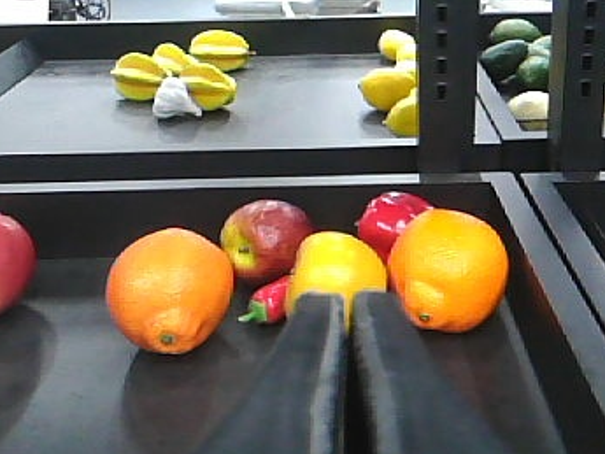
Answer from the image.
Question: How far do you reckon the spot at (349, 85) is from the spot at (235, 151), in cm? Round it. Leave out the unit.
Answer: 48

Question: Who's farther from the camera here, the spot at (462, 11) or the spot at (223, 162)?
Answer: spot at (223, 162)

Question: I need to know: is the spot at (488, 316) over 100 cm from the camera?
Answer: no

